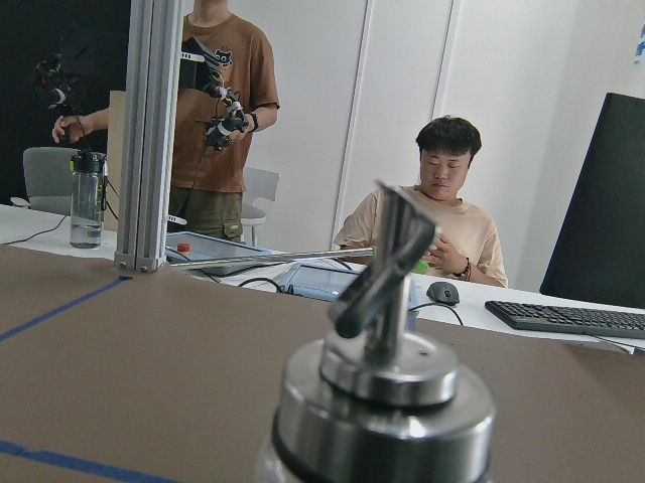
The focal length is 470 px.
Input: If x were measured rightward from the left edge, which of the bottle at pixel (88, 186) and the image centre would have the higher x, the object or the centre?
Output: the centre
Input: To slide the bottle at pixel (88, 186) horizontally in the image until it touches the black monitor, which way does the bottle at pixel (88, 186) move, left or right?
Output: right
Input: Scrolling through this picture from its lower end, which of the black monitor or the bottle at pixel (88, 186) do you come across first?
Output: the black monitor
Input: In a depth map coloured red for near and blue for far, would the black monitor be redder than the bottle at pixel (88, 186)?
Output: yes
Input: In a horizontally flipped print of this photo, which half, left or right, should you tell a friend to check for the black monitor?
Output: left
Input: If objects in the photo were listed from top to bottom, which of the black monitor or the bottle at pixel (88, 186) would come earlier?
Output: the bottle
